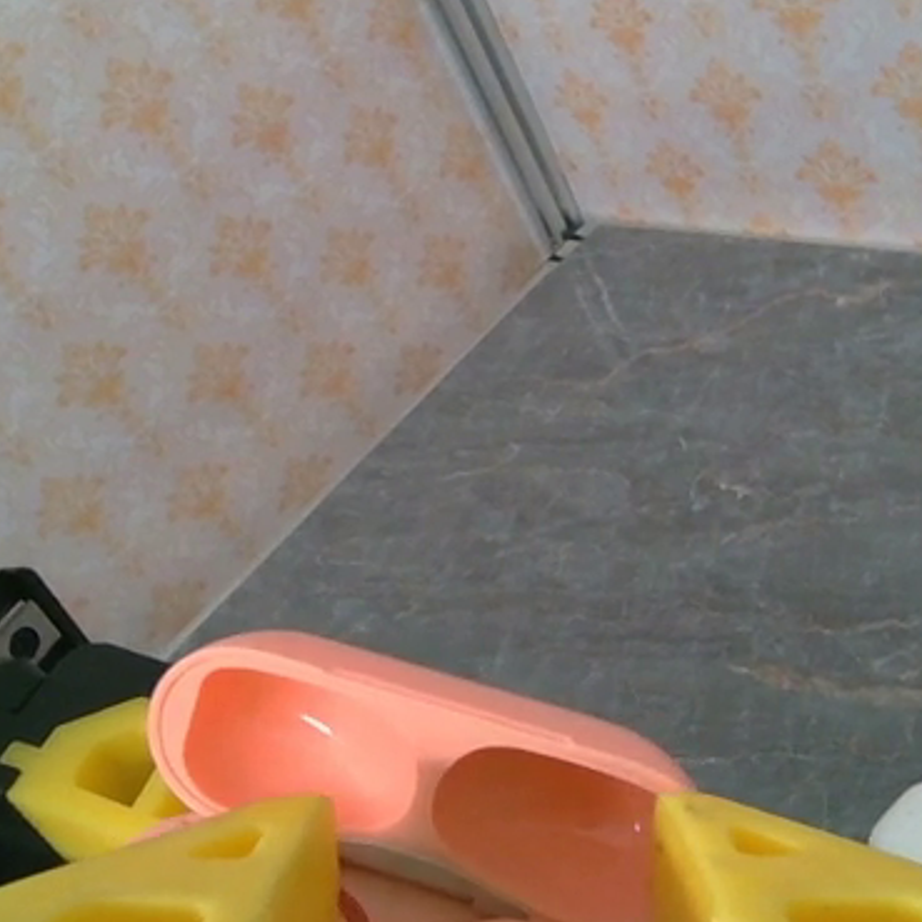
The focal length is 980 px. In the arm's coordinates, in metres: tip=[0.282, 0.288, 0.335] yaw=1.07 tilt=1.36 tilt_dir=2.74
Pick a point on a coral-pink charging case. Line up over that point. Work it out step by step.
Coral-pink charging case: at (520, 800)
Going straight down, the gripper lands at: (525, 871)
Error right in the picture ≈ 0.001 m
Error up in the picture ≈ 0.006 m
Picture right, in the arm's axes = (cos(yaw), sin(yaw)) = (cos(1.07), sin(1.07)) = (0.480, 0.877)
Picture up, in the arm's axes = (-sin(yaw), cos(yaw)) = (-0.877, 0.480)
Move = error right · picture right + error up · picture up = 0.001 · (0.480, 0.877) + 0.006 · (-0.877, 0.480) = (-0.005, 0.004) m
Target = tip + move = (0.282, 0.288) + (-0.005, 0.004) = (0.277, 0.292) m
Length of the move = √((-0.005)² + 0.004²) = 0.006 m
Lined up to begin with (within 0.02 m)? 0.006 < 0.02, so yes
